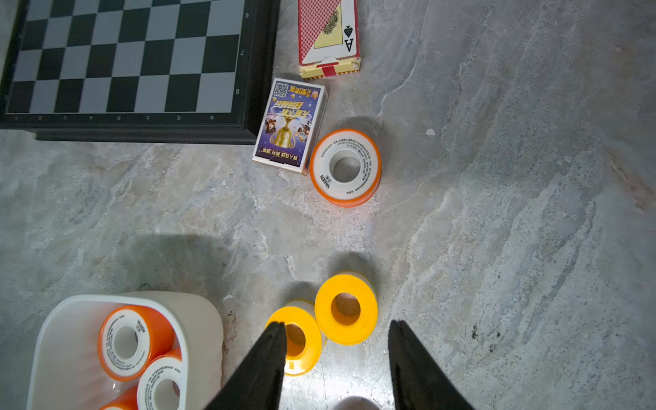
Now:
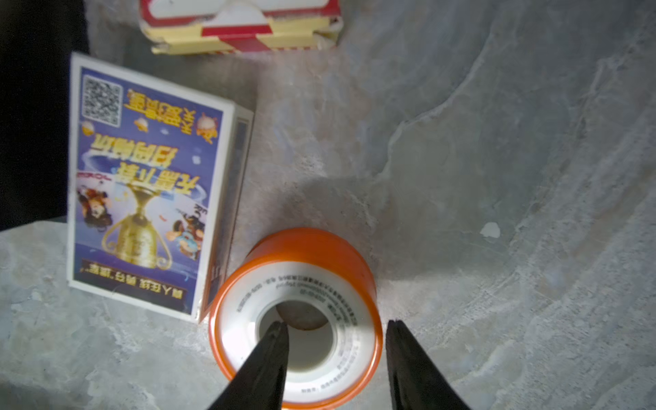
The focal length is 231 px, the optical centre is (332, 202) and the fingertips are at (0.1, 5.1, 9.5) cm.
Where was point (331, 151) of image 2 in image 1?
[358, 106]
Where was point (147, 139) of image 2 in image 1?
[294, 100]
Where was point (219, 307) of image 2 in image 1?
[315, 151]
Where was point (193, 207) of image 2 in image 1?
[306, 121]
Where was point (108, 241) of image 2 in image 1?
[272, 138]
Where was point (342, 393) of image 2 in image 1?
[364, 193]
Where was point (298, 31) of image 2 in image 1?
[347, 62]
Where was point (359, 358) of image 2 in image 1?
[372, 173]
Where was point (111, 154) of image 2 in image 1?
[280, 106]
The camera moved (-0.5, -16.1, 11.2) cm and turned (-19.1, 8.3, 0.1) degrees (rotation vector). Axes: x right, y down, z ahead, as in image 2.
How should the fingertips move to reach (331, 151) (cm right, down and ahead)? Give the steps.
Match in image 1: (358, 106)
Lens distortion: small, but non-square pixels can throw off triangulation
Depth by eye ≈ 10.2 cm
Right of the camera ≈ 0.0 cm
Down from the camera ≈ -2.1 cm
Offset = (right, down, depth) − fingertips = (0.0, -2.1, 10.2) − (0.1, 5.1, 9.5) = (-0.1, -7.2, 0.7) cm
Would closing now pinch that exact spot? no
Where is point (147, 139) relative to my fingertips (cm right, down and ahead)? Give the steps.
Match in image 1: (294, 100)
Lens distortion: small, but non-square pixels can throw off triangulation
Depth by eye ≈ 8.8 cm
Right of the camera = (x − centre x) × depth ÷ focal length = (147 − 332) × 8.8 ÷ 231 = -7.0 cm
Down from the camera = (y − centre y) × depth ÷ focal length = (139 − 202) × 8.8 ÷ 231 = -2.4 cm
Offset = (right, down, depth) − fingertips = (-7.0, -2.4, 8.8) − (0.1, 5.1, 9.5) = (-7.1, -7.5, -0.7) cm
Would closing now pinch that exact spot? no
